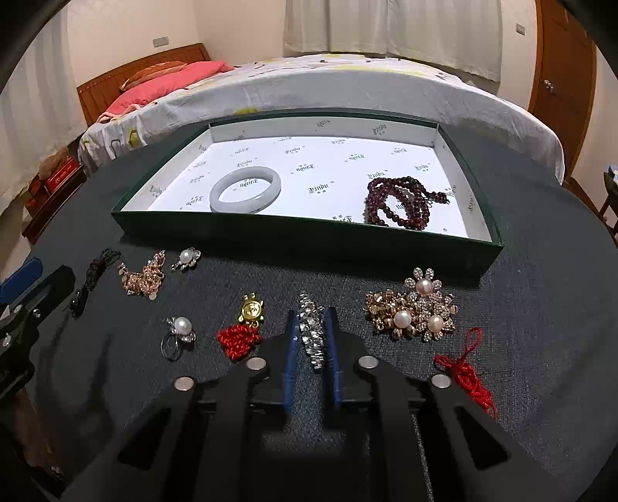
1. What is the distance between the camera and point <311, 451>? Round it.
I'd estimate 8 centimeters.
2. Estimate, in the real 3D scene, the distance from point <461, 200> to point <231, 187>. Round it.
I'd say 22 centimeters.
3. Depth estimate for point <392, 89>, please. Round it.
Maybe 39 centimeters.
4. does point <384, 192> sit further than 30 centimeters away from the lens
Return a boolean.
false
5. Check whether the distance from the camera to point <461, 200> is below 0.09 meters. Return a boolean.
false
